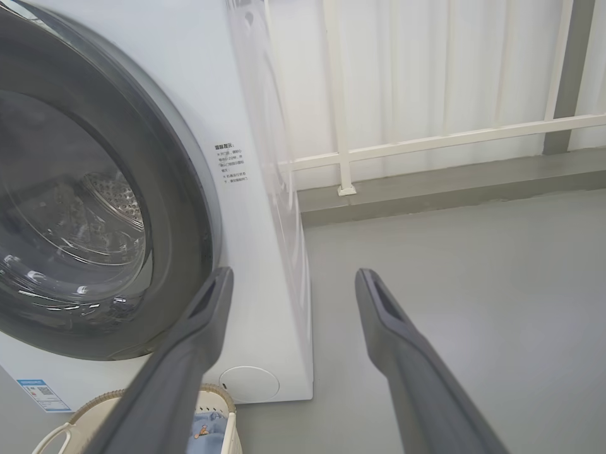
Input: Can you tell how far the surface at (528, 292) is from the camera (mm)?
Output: 767
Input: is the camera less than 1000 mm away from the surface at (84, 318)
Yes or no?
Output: Yes.
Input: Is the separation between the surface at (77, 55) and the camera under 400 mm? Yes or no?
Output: Yes.
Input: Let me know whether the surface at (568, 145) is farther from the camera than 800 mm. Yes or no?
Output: Yes.
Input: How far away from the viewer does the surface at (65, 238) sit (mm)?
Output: 462
